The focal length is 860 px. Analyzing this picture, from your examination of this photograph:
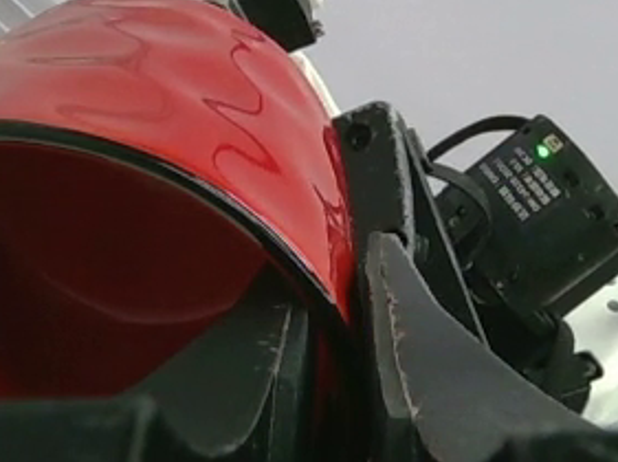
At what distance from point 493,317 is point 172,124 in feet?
0.725

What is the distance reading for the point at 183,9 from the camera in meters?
0.154

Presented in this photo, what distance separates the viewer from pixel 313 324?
10.9cm

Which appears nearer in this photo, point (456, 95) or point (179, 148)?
point (179, 148)

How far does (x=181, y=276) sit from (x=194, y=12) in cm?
5.0

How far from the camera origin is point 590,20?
754 millimetres

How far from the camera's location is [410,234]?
0.208m

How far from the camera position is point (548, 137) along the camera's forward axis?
296mm

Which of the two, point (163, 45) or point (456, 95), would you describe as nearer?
point (163, 45)

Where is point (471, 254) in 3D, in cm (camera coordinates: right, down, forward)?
(5.6, 0.7, 29.4)

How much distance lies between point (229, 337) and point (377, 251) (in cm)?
4.0

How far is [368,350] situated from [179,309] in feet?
0.218

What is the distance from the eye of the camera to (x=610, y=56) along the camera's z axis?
757mm

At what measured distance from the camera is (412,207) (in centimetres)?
21.3

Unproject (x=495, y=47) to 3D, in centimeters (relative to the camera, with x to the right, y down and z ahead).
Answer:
(17.4, -17.1, 78.2)

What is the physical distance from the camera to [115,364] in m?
0.164

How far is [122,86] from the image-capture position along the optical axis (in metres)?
0.112

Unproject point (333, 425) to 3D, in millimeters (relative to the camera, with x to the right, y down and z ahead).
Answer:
(3, 25, 113)

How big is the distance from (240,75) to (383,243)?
3.5 cm

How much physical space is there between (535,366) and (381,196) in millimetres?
150

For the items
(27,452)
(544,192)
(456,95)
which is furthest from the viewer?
(456,95)

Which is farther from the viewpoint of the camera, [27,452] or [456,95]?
[456,95]

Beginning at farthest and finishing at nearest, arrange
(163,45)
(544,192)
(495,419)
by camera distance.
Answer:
(544,192) → (163,45) → (495,419)
